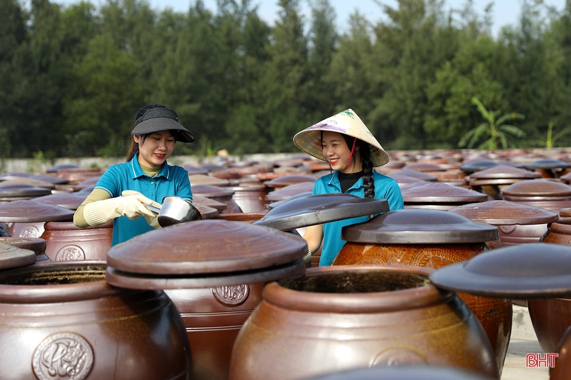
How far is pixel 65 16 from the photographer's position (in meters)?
43.5

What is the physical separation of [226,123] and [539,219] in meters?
37.4

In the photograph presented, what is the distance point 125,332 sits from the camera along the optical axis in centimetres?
230

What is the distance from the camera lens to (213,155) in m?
30.8

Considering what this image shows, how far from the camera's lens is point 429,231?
9.20 ft

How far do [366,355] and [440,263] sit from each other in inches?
39.8

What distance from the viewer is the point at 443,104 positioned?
38.3 m

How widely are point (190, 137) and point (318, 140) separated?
0.77m

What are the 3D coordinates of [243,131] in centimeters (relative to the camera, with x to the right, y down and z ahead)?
(-250, -348, 4000)

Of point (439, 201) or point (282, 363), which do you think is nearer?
point (282, 363)

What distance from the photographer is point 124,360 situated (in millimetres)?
2270

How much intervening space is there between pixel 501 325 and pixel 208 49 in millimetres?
38931

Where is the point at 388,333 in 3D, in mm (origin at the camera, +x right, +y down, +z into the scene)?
(302, 420, 1975)

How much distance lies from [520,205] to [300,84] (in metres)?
39.7

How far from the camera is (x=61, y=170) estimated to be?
40.6 feet

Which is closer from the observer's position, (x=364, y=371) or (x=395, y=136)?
(x=364, y=371)

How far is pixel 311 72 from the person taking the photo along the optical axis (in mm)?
43188

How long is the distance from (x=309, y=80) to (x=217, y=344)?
135 feet

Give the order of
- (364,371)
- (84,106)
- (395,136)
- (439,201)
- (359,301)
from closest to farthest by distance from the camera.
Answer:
(364,371), (359,301), (439,201), (84,106), (395,136)

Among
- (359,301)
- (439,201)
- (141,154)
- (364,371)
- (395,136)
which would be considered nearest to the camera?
(364,371)

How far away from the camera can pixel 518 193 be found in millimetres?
5949

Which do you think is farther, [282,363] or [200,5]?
[200,5]

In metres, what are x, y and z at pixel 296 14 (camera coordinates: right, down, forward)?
(0.71, -11.11, 42.84)
